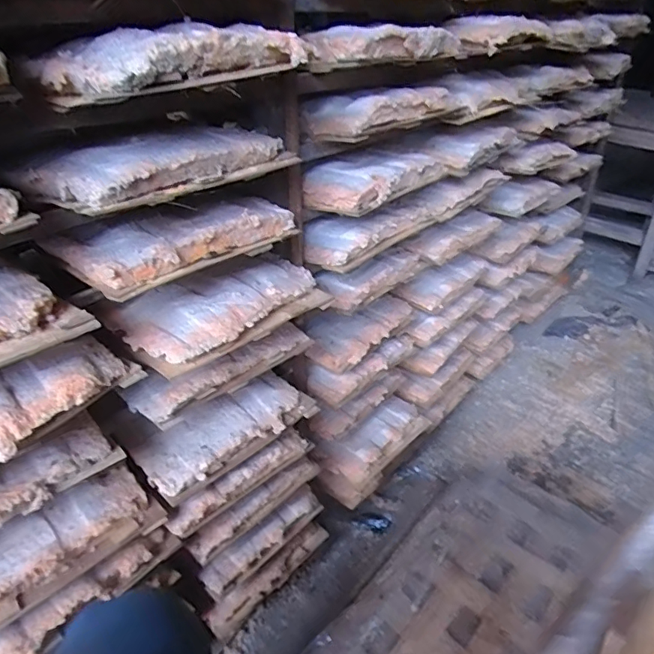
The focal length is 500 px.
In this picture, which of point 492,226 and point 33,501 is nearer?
point 33,501

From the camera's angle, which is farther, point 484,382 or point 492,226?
point 484,382

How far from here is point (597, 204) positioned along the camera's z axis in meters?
1.905

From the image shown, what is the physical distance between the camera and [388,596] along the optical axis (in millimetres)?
555

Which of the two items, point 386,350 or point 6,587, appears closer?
point 6,587

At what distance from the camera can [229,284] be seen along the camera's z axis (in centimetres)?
55.0

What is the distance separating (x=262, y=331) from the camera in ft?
1.747

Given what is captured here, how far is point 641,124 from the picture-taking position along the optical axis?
1.520 meters

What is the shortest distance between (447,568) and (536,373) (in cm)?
83.0

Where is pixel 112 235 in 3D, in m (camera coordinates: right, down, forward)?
(-0.208, -0.089, 0.486)

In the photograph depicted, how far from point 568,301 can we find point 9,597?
155.9cm

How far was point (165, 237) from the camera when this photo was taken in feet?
1.551

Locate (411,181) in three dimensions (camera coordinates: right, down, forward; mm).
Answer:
(113, -194, 666)

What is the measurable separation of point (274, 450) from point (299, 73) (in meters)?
0.458

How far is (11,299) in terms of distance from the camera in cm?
39.6

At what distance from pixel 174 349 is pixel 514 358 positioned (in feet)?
3.580

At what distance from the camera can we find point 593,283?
1666mm

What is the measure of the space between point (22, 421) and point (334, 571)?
2.180 feet

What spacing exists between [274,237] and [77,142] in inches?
7.81

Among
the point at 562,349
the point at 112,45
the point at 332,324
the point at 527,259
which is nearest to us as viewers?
the point at 112,45

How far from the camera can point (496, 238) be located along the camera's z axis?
1004mm

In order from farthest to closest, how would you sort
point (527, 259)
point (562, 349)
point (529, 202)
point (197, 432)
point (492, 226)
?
point (562, 349) > point (527, 259) > point (529, 202) > point (492, 226) > point (197, 432)

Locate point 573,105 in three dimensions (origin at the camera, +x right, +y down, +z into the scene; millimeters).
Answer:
(505, -454, 1024)
